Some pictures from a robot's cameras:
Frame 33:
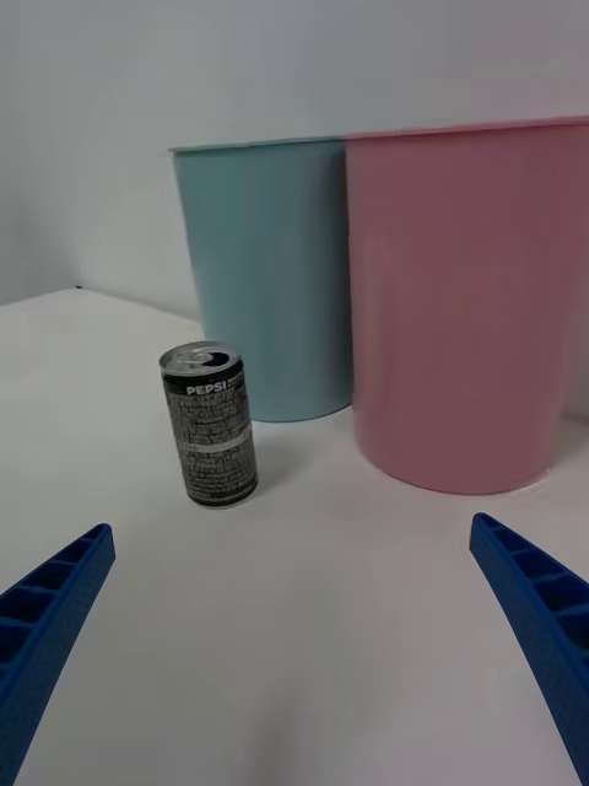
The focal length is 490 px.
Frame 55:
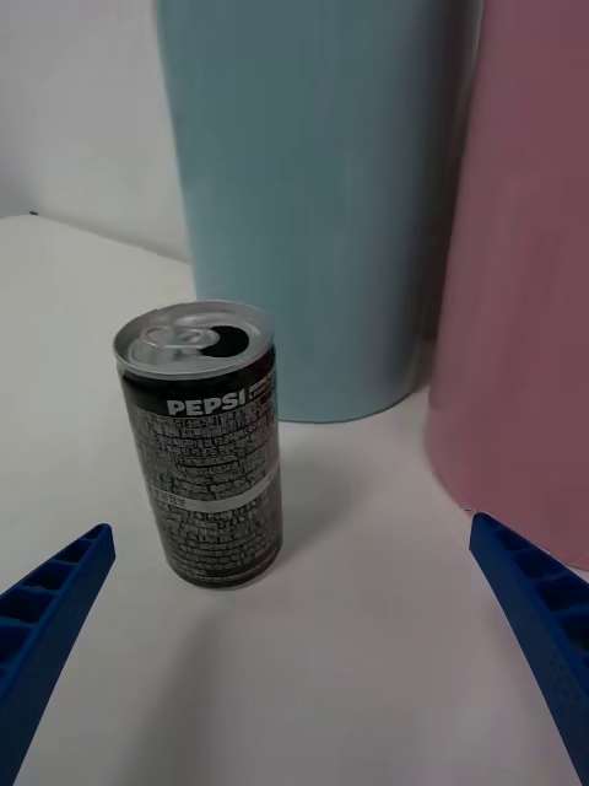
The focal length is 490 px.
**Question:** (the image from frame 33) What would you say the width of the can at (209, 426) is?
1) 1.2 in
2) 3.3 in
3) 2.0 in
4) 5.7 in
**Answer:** 3

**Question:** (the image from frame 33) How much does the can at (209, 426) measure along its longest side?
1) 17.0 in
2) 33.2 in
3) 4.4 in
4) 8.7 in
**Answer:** 3

